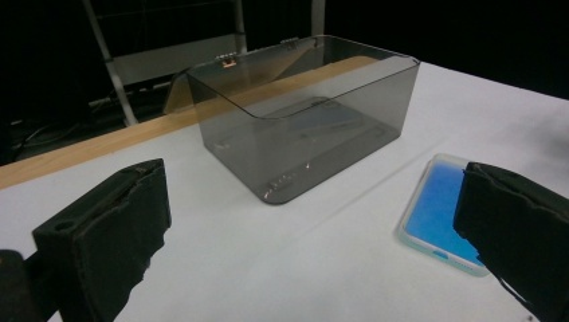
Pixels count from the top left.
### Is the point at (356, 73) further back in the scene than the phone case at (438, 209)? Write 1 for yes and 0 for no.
1

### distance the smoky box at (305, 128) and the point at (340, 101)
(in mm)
45 mm.

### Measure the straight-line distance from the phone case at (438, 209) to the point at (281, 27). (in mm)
2035 mm.

